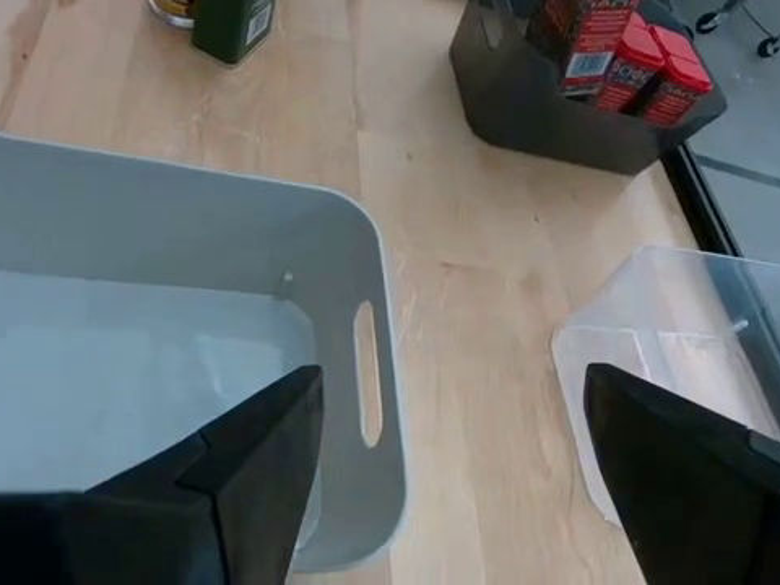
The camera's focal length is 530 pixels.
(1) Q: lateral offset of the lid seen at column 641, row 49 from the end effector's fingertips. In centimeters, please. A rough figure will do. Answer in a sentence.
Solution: To be in line with the lid seen at column 641, row 49, the fingertips should slide 16 centimeters right.
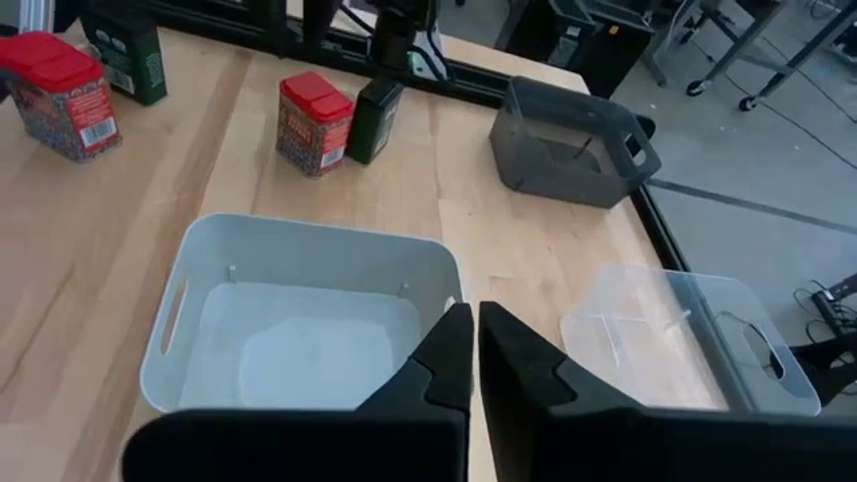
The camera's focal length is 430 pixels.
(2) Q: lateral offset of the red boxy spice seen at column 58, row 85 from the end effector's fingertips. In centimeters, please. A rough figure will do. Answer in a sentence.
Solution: To be in line with the red boxy spice seen at column 58, row 85, the fingertips should slide 29 centimeters left.
